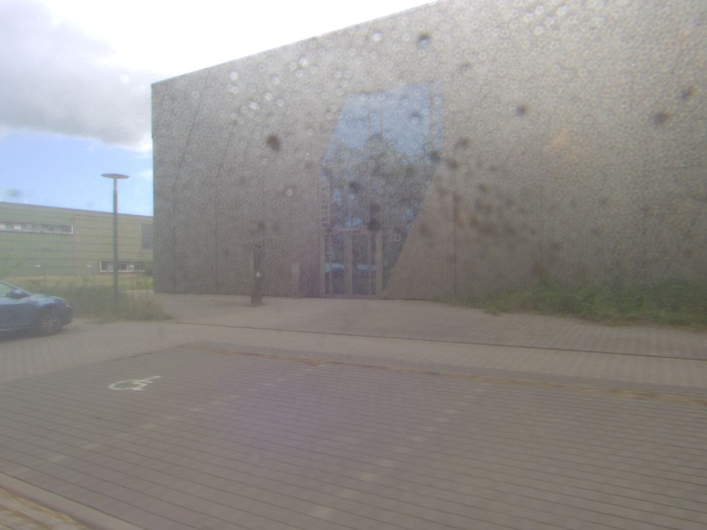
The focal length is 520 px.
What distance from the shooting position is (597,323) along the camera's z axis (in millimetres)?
11817

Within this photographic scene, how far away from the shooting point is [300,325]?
41.1ft

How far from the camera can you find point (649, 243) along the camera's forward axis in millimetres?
14811

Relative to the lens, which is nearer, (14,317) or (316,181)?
(14,317)

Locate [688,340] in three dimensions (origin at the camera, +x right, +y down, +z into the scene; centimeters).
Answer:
(605, 132, 961)

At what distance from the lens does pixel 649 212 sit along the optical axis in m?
14.8

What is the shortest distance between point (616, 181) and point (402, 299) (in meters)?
7.54

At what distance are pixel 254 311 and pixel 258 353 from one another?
7.06 metres

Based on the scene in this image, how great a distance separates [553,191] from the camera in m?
16.1

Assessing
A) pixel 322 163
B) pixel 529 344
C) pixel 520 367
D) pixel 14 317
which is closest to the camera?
pixel 520 367

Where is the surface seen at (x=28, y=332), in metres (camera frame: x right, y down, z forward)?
(-7.96, 1.58, 12.31)

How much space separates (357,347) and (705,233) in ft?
34.9

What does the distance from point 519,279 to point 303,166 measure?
369 inches

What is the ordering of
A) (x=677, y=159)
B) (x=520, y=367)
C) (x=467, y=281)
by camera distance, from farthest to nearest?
(x=467, y=281), (x=677, y=159), (x=520, y=367)

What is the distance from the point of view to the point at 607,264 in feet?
50.2

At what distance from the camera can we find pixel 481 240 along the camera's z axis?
17.1m

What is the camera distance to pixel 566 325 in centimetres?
1161

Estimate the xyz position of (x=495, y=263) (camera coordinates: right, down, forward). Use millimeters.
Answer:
(4557, -35, 16883)

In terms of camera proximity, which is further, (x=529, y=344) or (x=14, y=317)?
(x=14, y=317)

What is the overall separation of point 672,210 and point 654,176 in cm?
102

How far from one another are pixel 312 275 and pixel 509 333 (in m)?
10.8

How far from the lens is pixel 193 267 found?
77.4 feet

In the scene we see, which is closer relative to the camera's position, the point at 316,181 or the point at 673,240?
the point at 673,240
